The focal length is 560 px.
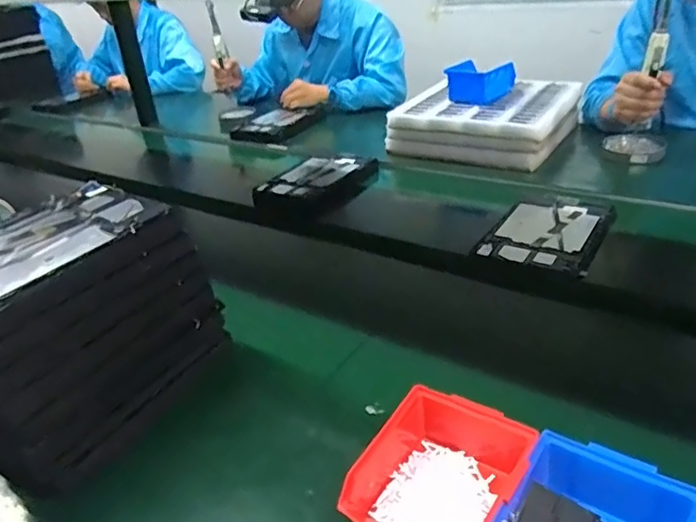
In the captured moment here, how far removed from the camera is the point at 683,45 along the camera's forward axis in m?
1.203

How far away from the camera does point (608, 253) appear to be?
1.107 meters

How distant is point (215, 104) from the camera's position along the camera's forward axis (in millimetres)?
2135

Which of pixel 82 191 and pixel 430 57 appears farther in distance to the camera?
pixel 430 57

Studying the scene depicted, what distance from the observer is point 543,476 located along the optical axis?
46.7cm

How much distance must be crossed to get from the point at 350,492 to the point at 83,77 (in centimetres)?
207.3

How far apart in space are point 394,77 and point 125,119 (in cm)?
114.5

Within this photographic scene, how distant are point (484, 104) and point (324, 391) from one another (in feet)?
2.660

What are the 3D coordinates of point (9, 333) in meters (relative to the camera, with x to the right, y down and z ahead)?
(-0.280, 0.060, 0.466)

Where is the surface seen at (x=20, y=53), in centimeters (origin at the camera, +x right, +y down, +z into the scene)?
(-138.4, -87.6, 237.7)

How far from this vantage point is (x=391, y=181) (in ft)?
4.423

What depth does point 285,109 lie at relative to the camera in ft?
5.108

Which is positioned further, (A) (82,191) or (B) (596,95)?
(B) (596,95)

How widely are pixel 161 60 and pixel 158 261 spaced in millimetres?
1740

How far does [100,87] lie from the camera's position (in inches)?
82.24

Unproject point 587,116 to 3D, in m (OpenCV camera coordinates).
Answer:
(0.548, -0.331, 1.291)

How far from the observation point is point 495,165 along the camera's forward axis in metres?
1.163

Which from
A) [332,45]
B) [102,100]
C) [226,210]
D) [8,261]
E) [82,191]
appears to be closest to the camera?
[8,261]

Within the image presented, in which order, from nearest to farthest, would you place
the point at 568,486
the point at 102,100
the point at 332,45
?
the point at 568,486, the point at 332,45, the point at 102,100

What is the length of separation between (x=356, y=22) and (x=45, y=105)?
1253 mm

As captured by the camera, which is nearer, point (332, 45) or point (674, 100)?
point (674, 100)

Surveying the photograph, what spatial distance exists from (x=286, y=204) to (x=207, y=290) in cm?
50.0

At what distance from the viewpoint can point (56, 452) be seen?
0.528m
